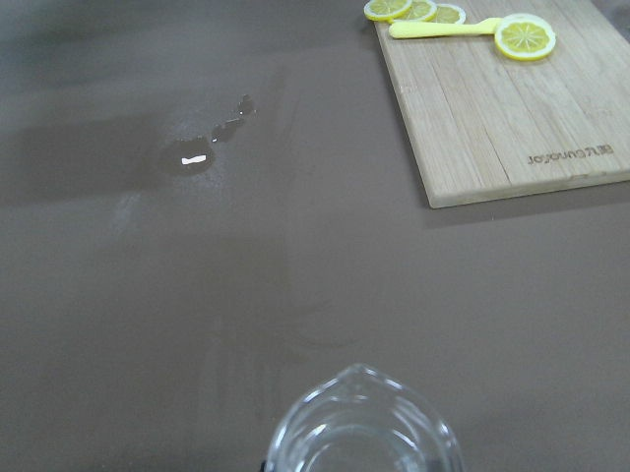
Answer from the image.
Give me the range from the camera to the point at (x=295, y=346). I need it in cm. Number only.
Answer: 32.8
What distance separates the point at (x=295, y=346) from the point at (x=411, y=317) (cm)? Number only.
Answer: 8.7
How much farther from the camera is the point at (x=584, y=57) than the point at (x=345, y=301) (cm)? Number only.
Answer: 11.1
Out of the point at (x=151, y=128) and the point at (x=411, y=317), which one is the farther away?
Answer: point at (x=151, y=128)
Give me the range from the camera to the point at (x=467, y=194). I need it in cm. Number only.
Answer: 37.3
Is the point at (x=308, y=256) nearer than 58 cm to the camera or not?
Answer: yes
